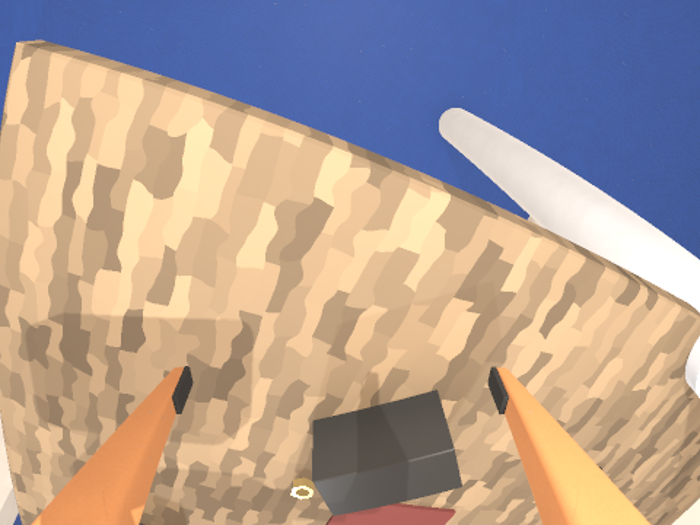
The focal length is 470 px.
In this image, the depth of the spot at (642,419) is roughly 33.1 cm.
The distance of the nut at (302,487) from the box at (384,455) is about 10.1 cm.
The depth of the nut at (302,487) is 32.3 cm.
